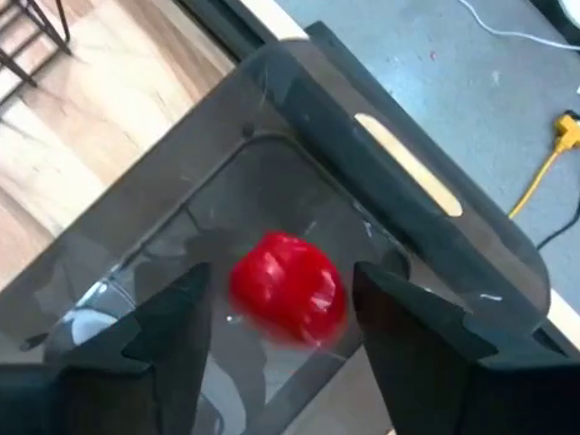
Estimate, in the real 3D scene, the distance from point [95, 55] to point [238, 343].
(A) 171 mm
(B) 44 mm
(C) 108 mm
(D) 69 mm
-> (A)
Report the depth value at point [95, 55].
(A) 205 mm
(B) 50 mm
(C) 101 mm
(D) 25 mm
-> (A)
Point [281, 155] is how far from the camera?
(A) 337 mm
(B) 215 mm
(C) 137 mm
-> (B)
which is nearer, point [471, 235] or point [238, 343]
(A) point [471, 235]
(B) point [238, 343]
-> (A)
